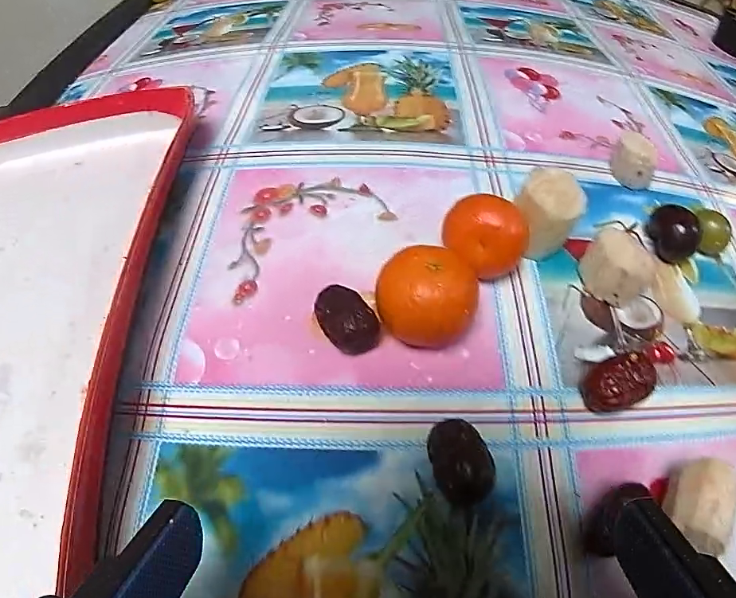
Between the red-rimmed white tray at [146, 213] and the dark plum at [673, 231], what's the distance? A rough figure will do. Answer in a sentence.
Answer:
The actual distance between the red-rimmed white tray at [146, 213] and the dark plum at [673, 231] is close to 24 cm.
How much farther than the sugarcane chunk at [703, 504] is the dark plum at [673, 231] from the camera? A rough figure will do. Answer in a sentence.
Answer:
The depth of the dark plum at [673, 231] exceeds that of the sugarcane chunk at [703, 504] by 8 cm.
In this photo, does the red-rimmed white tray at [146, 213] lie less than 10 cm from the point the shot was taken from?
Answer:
No
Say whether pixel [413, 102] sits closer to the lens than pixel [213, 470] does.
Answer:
No
